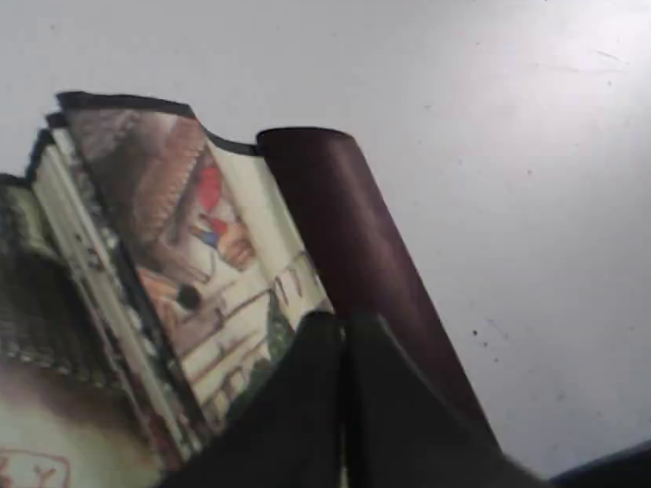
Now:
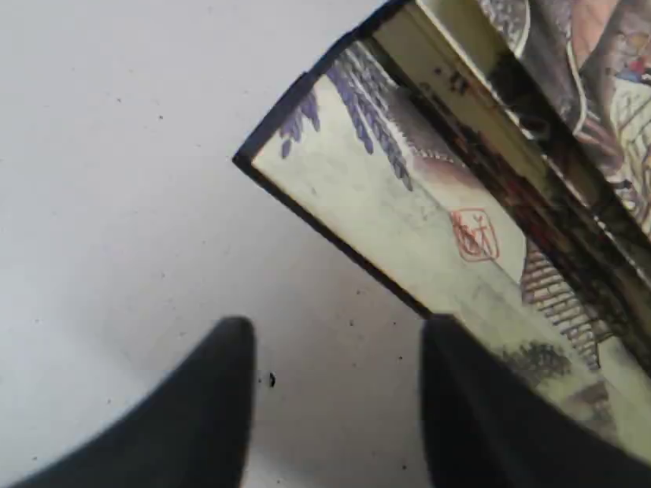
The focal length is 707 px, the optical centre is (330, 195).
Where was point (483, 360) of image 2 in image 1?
on the gripper
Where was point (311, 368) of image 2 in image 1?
out of view
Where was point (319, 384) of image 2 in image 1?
out of view
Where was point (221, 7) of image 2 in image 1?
[55, 33]
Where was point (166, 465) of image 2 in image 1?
on the gripper
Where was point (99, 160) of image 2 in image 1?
out of view
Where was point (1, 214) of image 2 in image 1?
out of view
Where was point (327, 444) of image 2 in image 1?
out of view
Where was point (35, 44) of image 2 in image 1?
out of view
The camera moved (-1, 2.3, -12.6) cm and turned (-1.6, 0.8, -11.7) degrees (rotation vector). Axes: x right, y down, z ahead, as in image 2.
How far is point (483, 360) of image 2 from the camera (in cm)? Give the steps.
In image 1: it moves with the camera, so can't triangulate
Depth by eye ≈ 9.8 cm
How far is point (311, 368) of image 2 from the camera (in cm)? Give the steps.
In image 1: out of view, so can't triangulate
Depth by eye ≈ 23.1 cm
